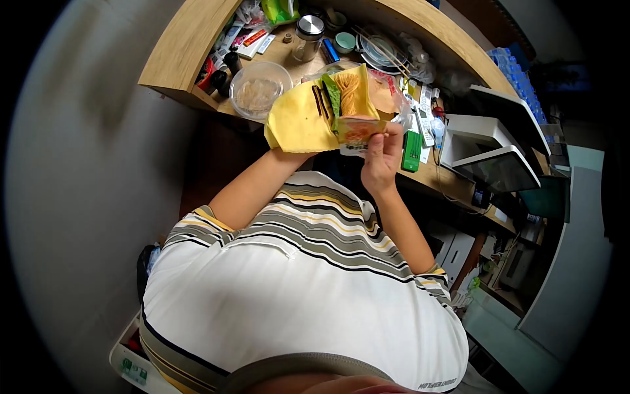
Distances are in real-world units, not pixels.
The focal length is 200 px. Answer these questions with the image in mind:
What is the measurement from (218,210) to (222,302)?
213mm

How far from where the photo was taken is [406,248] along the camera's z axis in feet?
1.084

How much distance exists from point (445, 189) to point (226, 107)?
85.3 centimetres

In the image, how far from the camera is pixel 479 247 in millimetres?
1129

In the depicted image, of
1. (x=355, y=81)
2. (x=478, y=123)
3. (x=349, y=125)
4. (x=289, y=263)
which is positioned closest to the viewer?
(x=289, y=263)

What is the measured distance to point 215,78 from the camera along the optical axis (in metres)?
0.413

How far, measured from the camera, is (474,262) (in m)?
1.146

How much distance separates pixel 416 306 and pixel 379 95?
0.534 m

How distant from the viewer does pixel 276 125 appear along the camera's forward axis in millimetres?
302

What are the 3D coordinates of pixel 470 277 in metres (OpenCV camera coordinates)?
(1.325, 0.709, 1.169)

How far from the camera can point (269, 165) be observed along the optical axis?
333 mm

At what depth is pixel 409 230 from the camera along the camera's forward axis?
12.89 inches

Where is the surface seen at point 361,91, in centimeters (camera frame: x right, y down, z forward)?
(8.7, -17.3, 31.0)

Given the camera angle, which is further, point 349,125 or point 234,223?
point 234,223

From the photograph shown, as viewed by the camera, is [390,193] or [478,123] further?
[478,123]

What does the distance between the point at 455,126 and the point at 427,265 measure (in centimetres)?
55.6

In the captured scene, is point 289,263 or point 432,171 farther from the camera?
point 432,171

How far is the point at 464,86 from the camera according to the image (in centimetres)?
50.4

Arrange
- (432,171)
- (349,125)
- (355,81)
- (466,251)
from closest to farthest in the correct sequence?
(349,125) → (355,81) → (432,171) → (466,251)

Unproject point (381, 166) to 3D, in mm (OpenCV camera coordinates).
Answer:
(99, -36, 267)

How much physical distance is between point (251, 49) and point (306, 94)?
0.390 meters

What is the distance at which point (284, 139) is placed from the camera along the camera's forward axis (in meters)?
0.301

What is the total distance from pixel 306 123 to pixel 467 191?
2.764 ft
